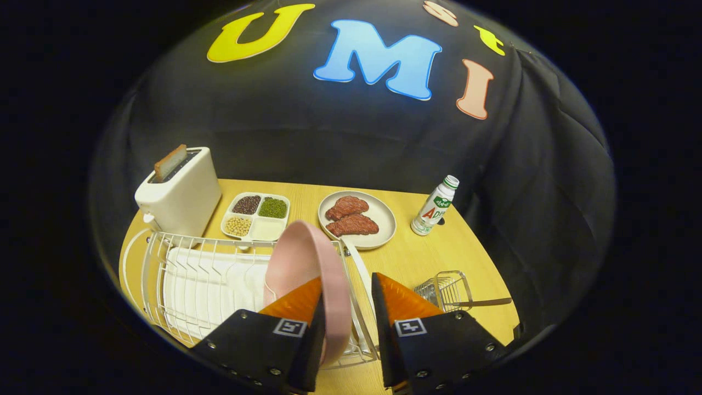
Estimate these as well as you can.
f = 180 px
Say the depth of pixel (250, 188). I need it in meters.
Pixel (250, 188) appears at a camera distance of 0.476 m.
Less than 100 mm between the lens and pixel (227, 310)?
Nope
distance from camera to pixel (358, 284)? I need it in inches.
Looking through the camera, pixel (358, 284) is about 12.6 in away.
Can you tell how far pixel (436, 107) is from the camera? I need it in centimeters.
Pixel (436, 107) lies at roughly 45.3 cm from the camera.
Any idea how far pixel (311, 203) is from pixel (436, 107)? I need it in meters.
As the crow flies, pixel (311, 203) to pixel (436, 107) is 0.520 m.
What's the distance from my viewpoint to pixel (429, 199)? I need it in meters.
From the viewpoint of this photo, pixel (429, 199) is 0.424 m away.
